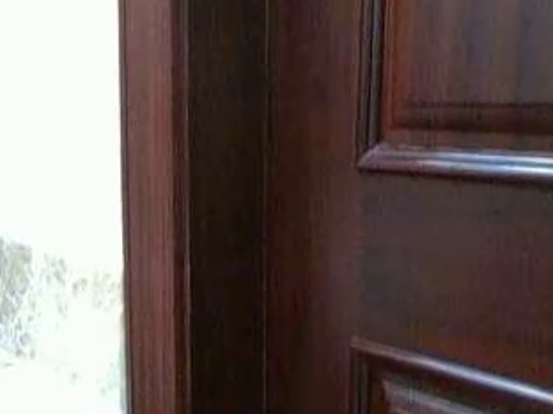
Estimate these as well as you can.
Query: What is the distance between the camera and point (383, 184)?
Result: 51.3 cm.
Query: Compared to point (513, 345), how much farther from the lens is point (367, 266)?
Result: 9.5 cm.
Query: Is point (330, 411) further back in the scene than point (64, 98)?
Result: No.
